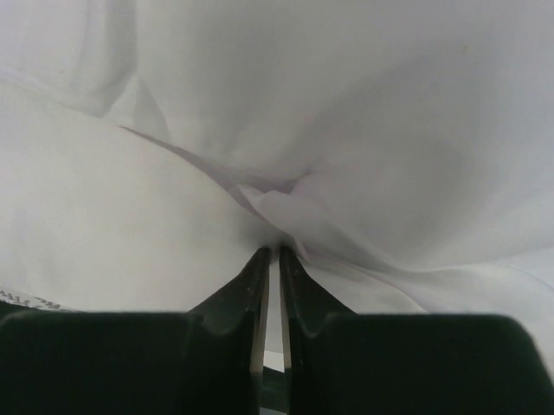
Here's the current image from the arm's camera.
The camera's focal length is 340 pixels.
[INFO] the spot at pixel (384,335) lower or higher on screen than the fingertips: Lower.
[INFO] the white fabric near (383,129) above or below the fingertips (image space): Above.
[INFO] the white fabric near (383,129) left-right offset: 3.1 cm to the right.
